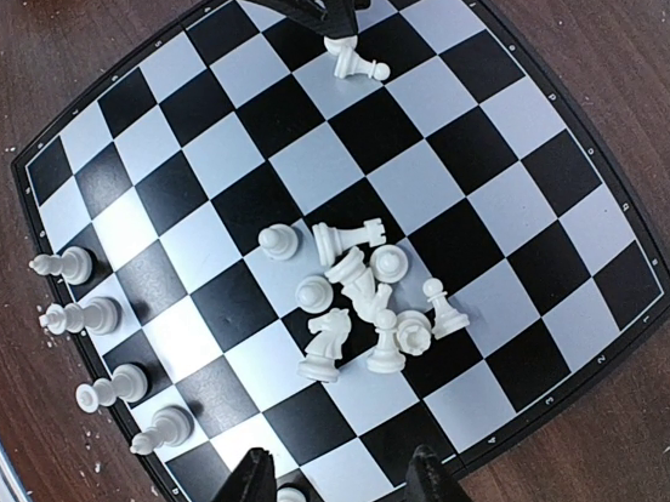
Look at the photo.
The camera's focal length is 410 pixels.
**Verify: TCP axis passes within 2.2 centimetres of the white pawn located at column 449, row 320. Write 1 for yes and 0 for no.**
0

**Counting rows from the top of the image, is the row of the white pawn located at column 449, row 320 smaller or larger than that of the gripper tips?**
The row number is smaller for the white pawn located at column 449, row 320.

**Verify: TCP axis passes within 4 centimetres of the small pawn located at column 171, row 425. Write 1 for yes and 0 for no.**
0

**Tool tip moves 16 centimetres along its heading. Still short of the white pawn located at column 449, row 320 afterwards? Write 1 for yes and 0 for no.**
0

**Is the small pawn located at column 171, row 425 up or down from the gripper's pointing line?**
You'd move down.

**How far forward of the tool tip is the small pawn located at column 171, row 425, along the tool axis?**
0.06 metres in the pointing direction.

